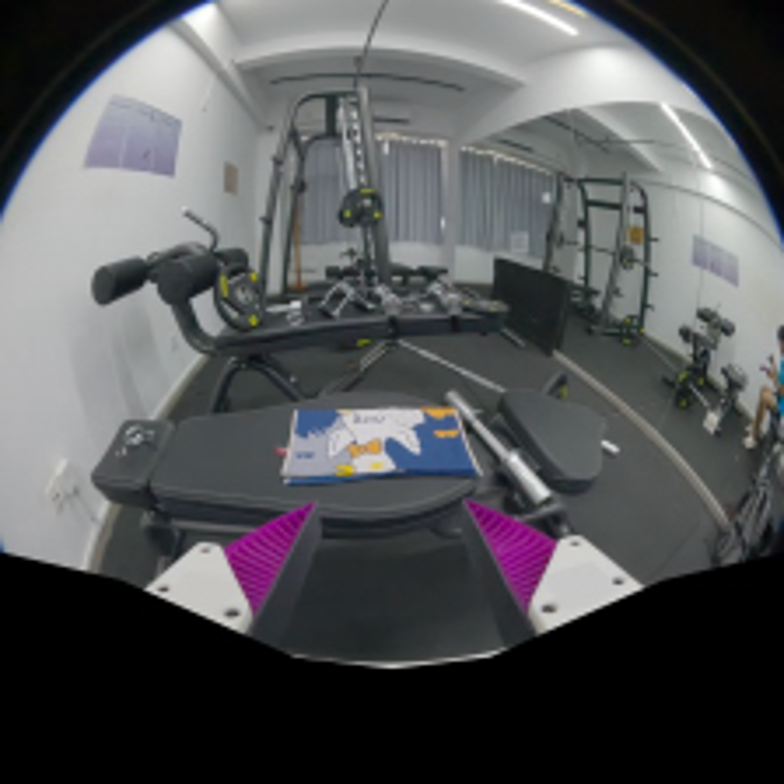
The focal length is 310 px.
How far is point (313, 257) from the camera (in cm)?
453.9
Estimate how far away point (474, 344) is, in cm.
265.4
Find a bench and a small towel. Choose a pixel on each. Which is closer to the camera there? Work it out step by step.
Bench: pixel (306, 334), depth ≈ 102.5 cm
Small towel: pixel (376, 439), depth ≈ 60.8 cm
Depths: 60.8 < 102.5
Closer: small towel
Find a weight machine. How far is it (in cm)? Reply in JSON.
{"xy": [358, 208], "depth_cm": 199.5}
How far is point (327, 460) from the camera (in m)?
0.551
